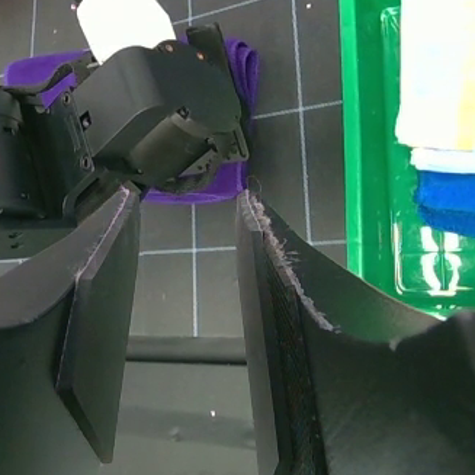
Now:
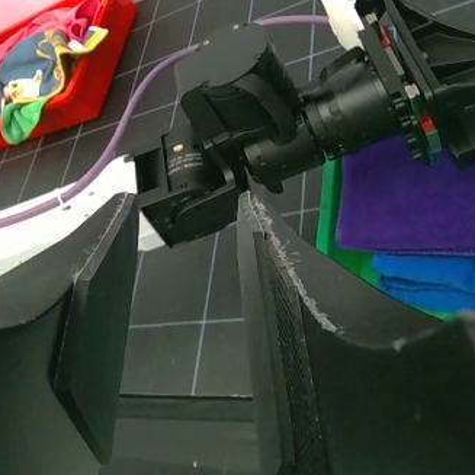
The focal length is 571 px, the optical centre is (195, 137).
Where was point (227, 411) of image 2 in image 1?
[241, 354]
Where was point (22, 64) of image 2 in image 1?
out of view
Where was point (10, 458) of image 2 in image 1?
on the gripper
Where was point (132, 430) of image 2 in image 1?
[131, 376]
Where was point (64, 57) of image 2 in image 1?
out of view
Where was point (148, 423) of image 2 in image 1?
[148, 368]
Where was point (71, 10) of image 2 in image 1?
out of view
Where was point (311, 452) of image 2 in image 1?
on the gripper
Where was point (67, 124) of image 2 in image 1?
out of view
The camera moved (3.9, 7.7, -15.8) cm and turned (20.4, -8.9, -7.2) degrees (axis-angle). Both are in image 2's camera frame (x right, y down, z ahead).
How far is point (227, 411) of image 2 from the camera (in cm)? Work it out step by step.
Same point in image 1: (241, 354)
Lens distortion: small
With the camera's turn undone = (241, 354) rotated by (-20.4, 8.9, 7.2) degrees = (305, 659)
Shift in y = 659 - 411 = 248 px
Pixels from centre = 659 - 137 = 522 px
Depth = (focal length * move down - pixels from centre * move ahead) / shift = (571 * 7.7 - 522 * (-15.8)) / 248 = (4396.7 - (-8247.6)) / 248 = 12644.3 / 248 = 51.0 cm
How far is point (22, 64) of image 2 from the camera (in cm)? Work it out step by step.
Same point in image 1: out of view, so can't triangulate
Depth: about 106.8 cm
